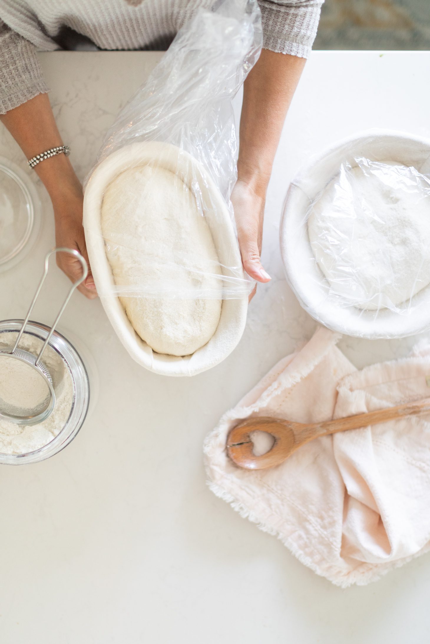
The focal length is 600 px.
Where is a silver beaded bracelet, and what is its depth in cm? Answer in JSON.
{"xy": [49, 154], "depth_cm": 74.3}
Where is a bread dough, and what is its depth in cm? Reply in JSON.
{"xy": [162, 259], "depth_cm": 68.5}
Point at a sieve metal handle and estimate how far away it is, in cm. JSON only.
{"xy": [65, 302], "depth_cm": 63.8}
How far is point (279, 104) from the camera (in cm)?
72.7
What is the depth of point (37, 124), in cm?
73.3
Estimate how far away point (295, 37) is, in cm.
69.2
